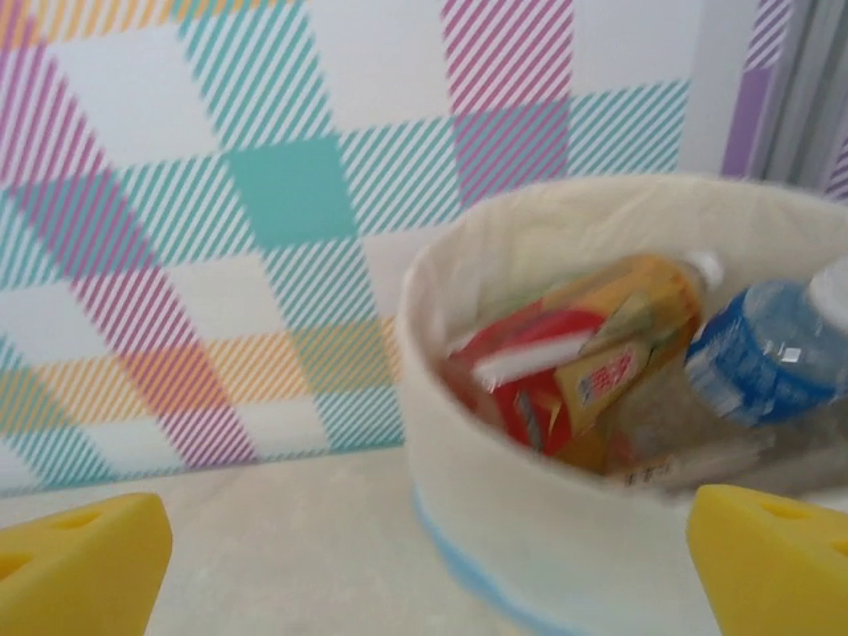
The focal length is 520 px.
Q1. gripper pushed 18 centimeters where it points... still short of the bin at 437,437?
A1. no

Q2. gripper pushed 8.1 centimeters where it points... still short of the bottles at 583,358?
A2. yes

Q3. Is it a move to the right to line the TCP up with the bottles at 583,358?
A3. yes

